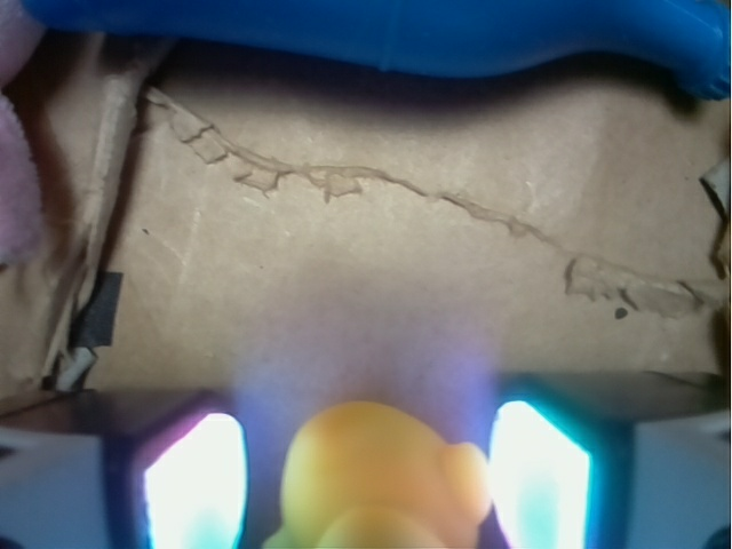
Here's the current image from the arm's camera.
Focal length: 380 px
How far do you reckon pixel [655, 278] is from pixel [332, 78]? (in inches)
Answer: 2.6 inches
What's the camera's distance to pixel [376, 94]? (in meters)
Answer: 0.065 meters
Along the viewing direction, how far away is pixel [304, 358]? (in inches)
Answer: 2.6 inches
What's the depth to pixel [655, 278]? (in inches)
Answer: 2.4 inches
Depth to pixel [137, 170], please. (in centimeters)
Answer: 6.6 centimeters
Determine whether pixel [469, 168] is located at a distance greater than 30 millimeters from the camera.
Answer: yes
